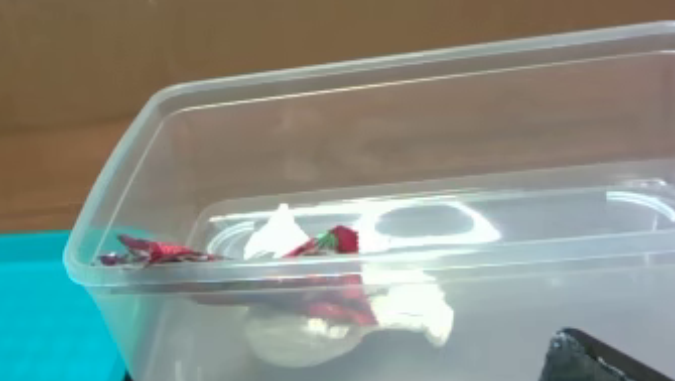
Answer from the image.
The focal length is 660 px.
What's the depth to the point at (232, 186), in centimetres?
about 43.7 cm
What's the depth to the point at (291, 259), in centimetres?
about 24.6 cm
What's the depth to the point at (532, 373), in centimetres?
about 28.8 cm
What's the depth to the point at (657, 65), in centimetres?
about 38.9 cm
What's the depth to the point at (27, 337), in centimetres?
about 37.3 cm
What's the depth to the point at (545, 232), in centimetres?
about 40.6 cm
